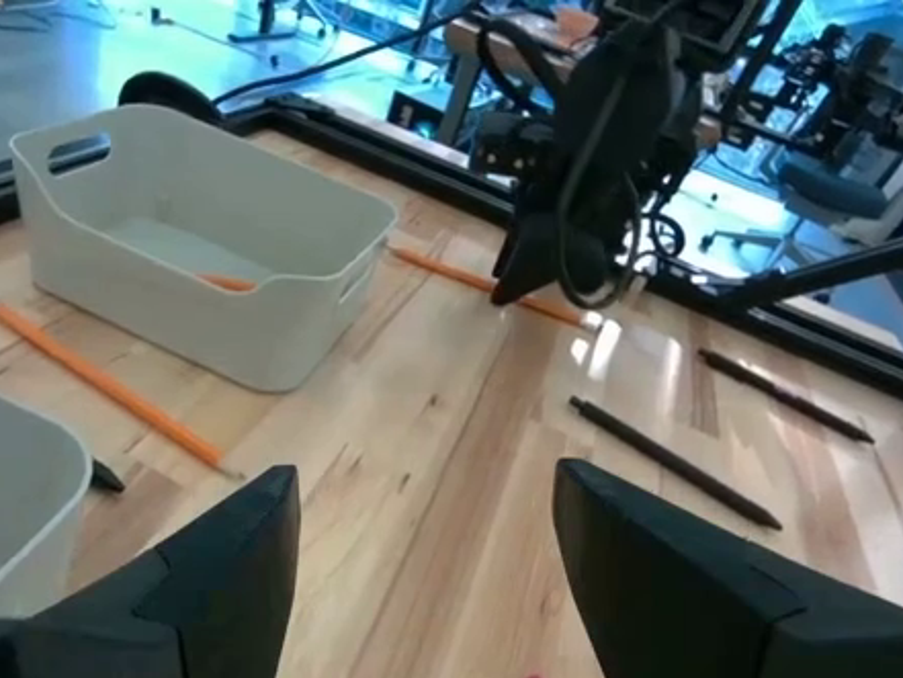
Q: quick one: does the orange pencil at <103, 382> move right or left to get to the black pen at <717, 490>?
A: Right.
Q: vertically in the picture, does the orange pencil at <103, 382> go down or up to reach the black pen at <717, 490>?
A: Down.
